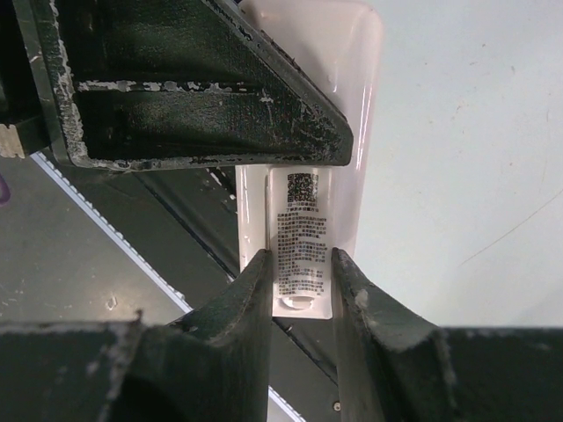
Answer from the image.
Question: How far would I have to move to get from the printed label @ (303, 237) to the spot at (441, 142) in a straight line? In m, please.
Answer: 0.263

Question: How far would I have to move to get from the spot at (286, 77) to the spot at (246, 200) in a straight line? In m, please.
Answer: 0.051

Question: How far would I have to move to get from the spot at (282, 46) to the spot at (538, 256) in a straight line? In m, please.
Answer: 0.368

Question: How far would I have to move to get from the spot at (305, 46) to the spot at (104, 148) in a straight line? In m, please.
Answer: 0.068

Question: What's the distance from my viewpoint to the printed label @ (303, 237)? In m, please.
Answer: 0.146

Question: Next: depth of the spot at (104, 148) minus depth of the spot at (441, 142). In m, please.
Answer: -0.237

